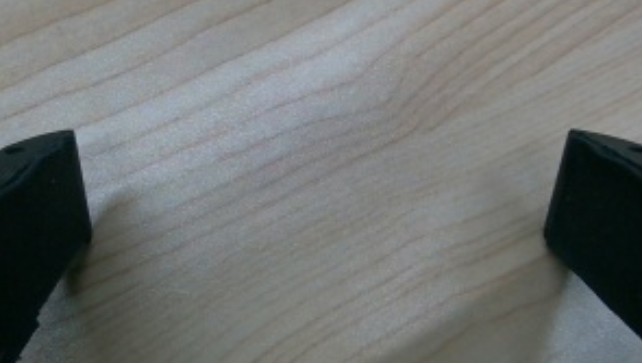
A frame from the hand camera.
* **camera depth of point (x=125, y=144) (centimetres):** 10
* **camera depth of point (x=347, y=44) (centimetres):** 11
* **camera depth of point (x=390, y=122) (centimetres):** 11
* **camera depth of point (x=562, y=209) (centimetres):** 9
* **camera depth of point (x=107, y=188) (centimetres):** 10
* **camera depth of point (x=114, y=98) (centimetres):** 10
